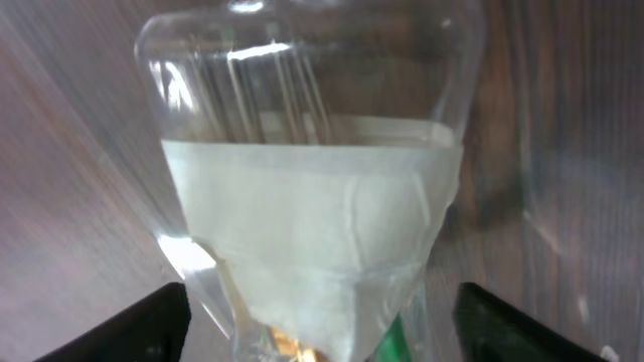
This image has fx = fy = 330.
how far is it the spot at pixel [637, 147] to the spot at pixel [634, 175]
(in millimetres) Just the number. 9
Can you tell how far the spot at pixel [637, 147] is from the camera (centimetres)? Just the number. 8.6
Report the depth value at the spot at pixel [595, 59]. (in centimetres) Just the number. 7.8
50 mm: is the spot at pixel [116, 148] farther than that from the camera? Yes
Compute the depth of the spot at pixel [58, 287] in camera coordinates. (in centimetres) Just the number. 16.2
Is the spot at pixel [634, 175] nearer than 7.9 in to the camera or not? Yes
